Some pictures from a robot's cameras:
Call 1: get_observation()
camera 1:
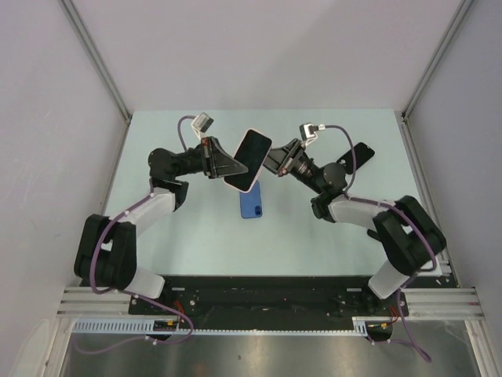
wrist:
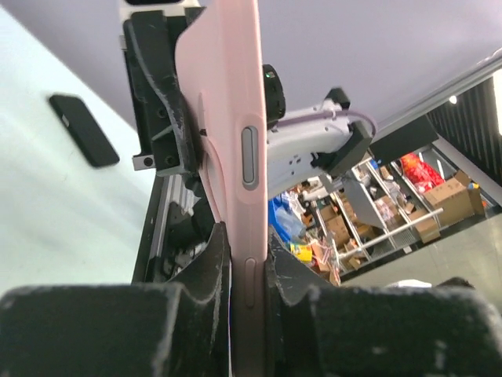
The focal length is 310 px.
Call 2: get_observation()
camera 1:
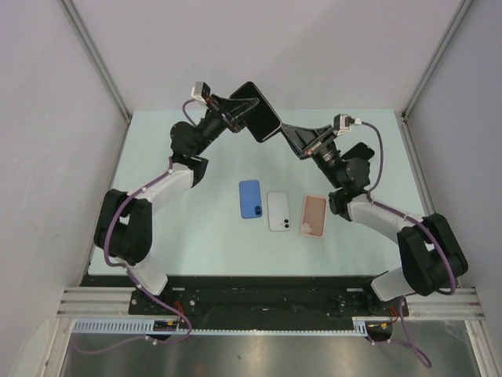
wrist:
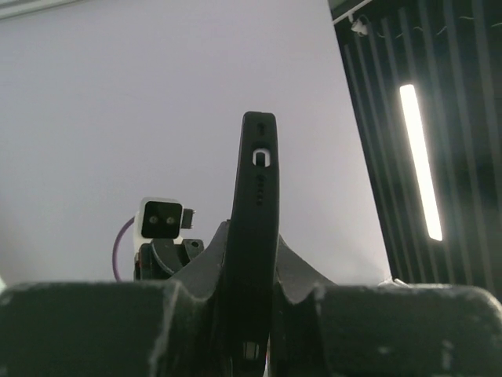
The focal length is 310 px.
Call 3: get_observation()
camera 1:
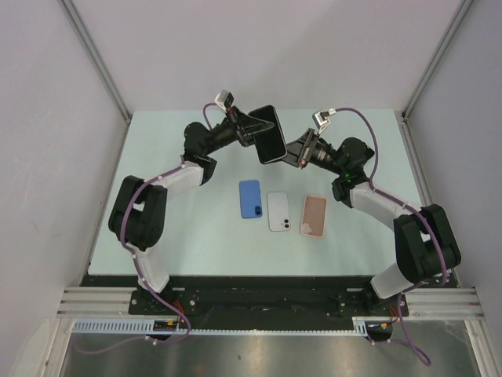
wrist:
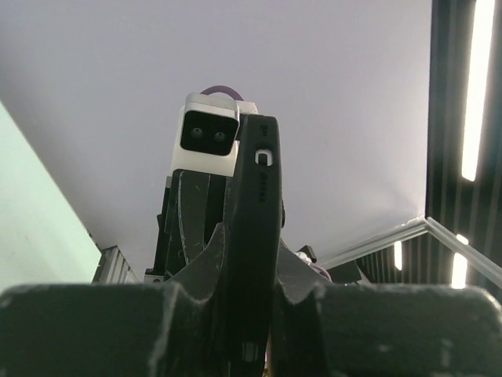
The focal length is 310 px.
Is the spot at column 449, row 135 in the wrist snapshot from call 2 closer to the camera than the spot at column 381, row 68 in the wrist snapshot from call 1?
nope
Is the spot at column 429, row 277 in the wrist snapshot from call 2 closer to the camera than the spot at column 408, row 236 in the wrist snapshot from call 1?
yep
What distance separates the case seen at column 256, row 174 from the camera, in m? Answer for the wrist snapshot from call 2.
0.1 metres
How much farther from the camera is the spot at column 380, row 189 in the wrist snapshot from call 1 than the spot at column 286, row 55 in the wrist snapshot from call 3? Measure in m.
3.9 metres
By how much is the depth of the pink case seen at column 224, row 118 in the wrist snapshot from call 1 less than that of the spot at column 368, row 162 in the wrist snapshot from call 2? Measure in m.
2.9 metres
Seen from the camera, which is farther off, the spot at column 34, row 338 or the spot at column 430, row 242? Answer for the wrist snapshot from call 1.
the spot at column 430, row 242
